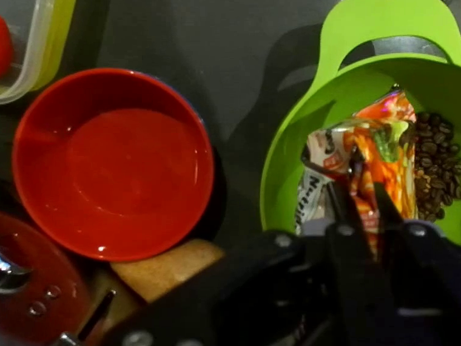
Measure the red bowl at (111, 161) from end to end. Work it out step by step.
Real size ≈ 13.9 cm
Endpoints: (12, 164), (213, 164)
Size in the image = 213 − 12 = 201 px
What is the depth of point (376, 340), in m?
0.077
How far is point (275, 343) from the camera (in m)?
0.117
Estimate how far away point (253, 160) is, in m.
0.374
